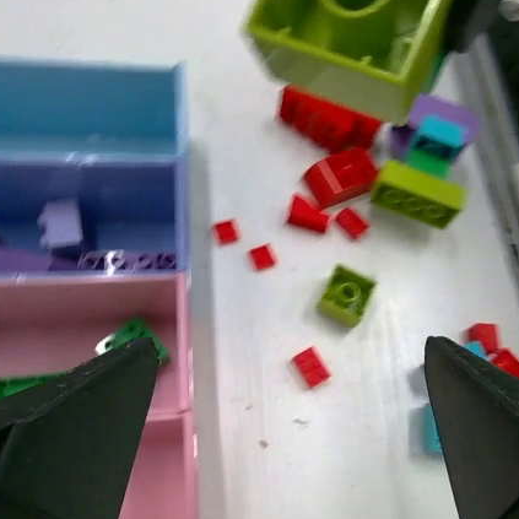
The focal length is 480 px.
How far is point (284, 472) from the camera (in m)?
0.299
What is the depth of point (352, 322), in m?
0.330
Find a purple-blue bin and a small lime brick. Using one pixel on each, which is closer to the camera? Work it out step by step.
Purple-blue bin: at (142, 190), depth: about 30.5 cm
Small lime brick: at (347, 295), depth: about 33.7 cm
Compare the depths: 30.5 < 33.7
Closer: purple-blue bin
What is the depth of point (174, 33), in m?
0.415
